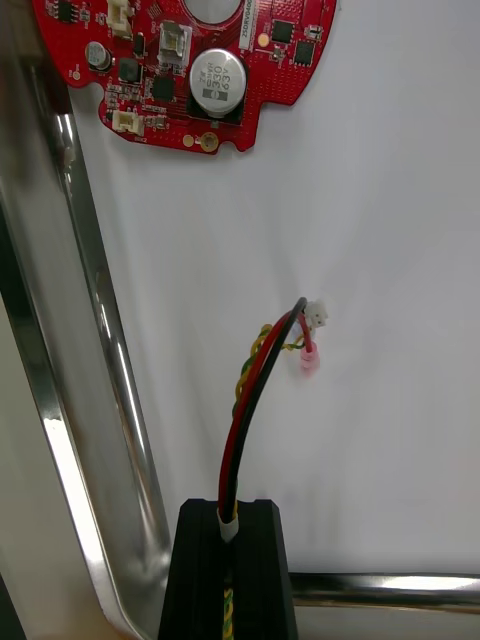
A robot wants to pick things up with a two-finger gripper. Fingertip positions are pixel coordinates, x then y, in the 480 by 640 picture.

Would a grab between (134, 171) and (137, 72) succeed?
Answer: Yes

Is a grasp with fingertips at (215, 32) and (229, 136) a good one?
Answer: Yes

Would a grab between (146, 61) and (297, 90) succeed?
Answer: Yes

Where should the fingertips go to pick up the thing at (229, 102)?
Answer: [[162, 101], [282, 73]]

